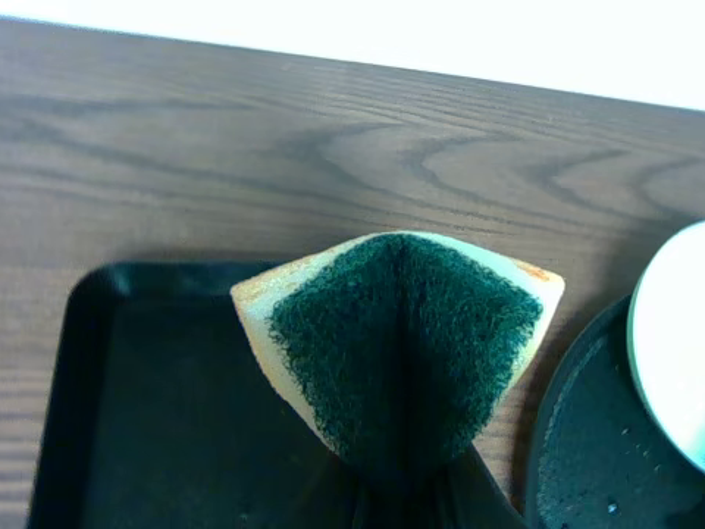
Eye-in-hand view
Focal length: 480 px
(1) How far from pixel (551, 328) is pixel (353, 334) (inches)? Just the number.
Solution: 11.9
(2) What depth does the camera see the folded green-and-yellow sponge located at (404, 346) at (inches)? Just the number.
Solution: 3.1
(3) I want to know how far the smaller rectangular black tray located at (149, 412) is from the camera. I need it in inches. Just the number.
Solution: 11.4
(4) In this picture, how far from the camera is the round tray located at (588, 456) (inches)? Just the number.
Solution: 11.7
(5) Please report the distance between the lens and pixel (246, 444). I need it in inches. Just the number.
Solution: 11.2
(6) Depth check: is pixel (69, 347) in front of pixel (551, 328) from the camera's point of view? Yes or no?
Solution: Yes
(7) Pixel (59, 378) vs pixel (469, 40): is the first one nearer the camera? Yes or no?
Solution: Yes
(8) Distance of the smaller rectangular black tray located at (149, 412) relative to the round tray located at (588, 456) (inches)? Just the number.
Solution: 10.8
